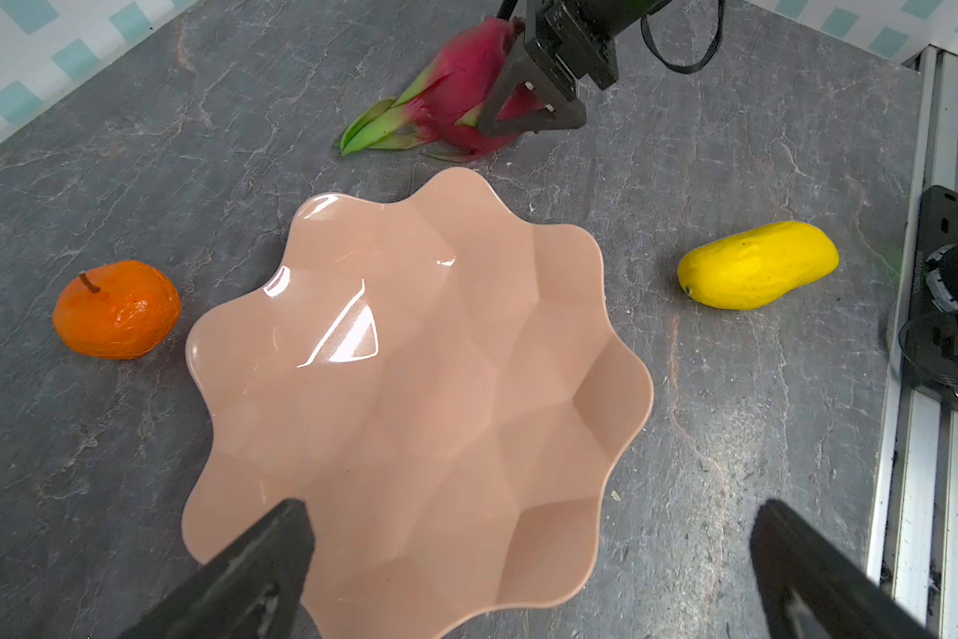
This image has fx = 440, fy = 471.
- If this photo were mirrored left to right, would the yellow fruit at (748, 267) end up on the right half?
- no
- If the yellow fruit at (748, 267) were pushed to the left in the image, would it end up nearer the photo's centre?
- yes
